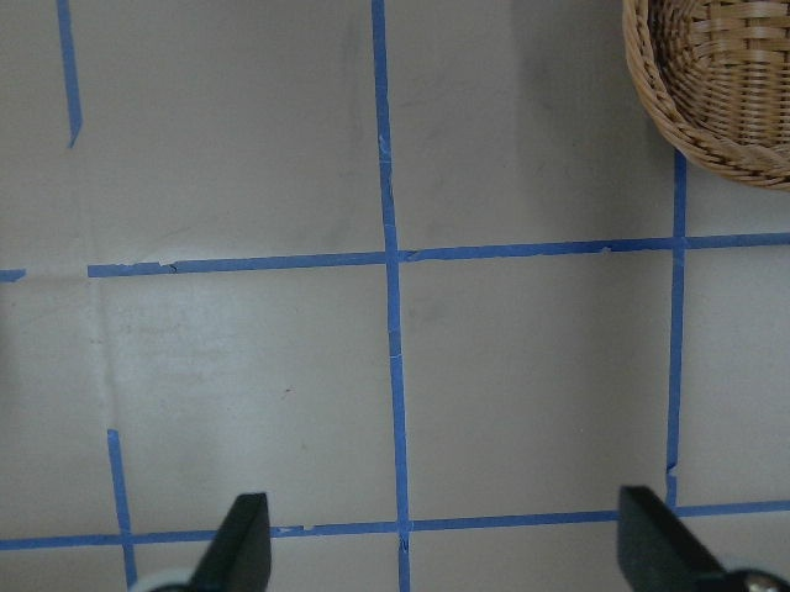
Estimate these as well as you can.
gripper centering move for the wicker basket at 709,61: 8.9in to the right, 8.4in up
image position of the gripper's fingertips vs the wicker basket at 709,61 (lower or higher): lower
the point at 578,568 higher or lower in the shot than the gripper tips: lower
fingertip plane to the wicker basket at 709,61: 11.7in
